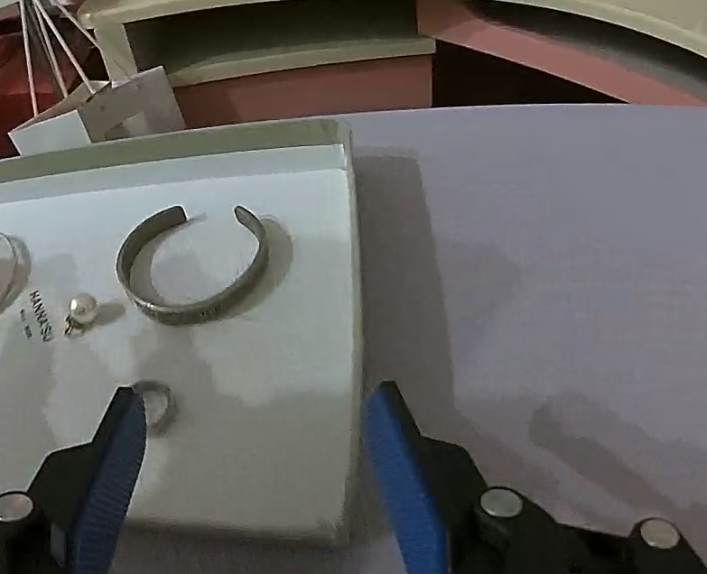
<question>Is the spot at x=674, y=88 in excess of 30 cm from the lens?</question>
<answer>Yep.</answer>
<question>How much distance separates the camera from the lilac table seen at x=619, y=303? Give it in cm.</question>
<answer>Roughly 20.9 cm.</answer>
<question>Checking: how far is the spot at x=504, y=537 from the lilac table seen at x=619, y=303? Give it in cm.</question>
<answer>Roughly 16.2 cm.</answer>
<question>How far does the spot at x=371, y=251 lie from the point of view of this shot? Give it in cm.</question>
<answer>Roughly 23.7 cm.</answer>
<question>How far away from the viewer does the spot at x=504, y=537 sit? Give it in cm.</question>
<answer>Roughly 7.5 cm.</answer>
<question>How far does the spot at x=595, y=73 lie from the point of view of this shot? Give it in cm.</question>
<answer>Roughly 50.0 cm.</answer>
